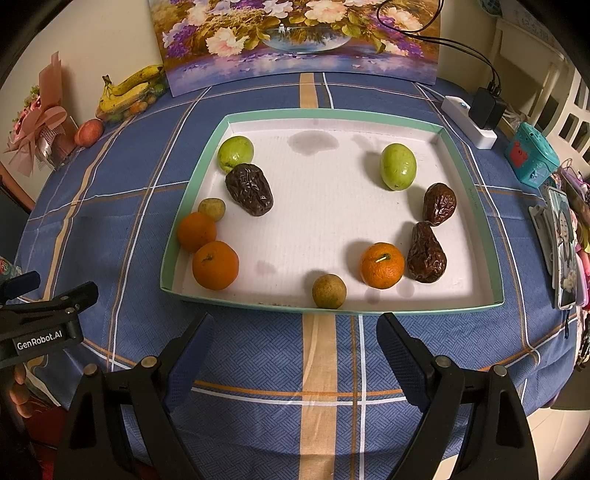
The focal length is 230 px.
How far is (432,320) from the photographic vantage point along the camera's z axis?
159 mm

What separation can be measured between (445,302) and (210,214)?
0.740 feet

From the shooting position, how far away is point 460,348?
0.473 feet

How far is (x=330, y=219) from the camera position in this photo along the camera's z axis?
7.98 inches

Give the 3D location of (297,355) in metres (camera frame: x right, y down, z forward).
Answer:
(0.002, 0.078, 0.159)

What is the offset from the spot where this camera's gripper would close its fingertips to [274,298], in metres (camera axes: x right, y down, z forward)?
(-0.017, 0.000, 0.049)

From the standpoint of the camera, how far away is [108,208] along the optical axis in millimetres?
246

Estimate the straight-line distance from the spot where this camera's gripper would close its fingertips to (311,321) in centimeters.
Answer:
4.6

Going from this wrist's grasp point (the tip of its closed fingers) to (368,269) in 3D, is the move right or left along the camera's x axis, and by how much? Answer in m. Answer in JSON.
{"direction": "right", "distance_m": 0.052}

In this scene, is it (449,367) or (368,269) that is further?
(368,269)

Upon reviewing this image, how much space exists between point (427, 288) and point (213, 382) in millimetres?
195

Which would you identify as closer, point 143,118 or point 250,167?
point 250,167

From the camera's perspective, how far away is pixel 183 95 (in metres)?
0.367

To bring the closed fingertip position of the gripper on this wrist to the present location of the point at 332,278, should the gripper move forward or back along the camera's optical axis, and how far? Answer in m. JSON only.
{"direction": "forward", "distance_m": 0.031}

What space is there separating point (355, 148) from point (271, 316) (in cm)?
20.6

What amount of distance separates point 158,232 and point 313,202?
171mm

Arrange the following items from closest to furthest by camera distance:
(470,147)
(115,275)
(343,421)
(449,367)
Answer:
(449,367), (343,421), (115,275), (470,147)

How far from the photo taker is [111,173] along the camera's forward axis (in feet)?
0.917

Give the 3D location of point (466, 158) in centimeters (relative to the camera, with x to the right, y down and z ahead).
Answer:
(24.1, -13.2, 22.7)

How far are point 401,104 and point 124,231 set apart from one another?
0.450m

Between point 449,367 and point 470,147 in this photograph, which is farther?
point 470,147

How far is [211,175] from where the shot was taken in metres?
0.234

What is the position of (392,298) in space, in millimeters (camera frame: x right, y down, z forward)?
(81, 37, 170)

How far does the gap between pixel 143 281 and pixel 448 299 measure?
0.293 m

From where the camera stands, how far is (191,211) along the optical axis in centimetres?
20.5

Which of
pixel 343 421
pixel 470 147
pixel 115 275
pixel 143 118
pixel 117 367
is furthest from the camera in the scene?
pixel 143 118

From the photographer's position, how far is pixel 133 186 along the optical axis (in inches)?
10.08
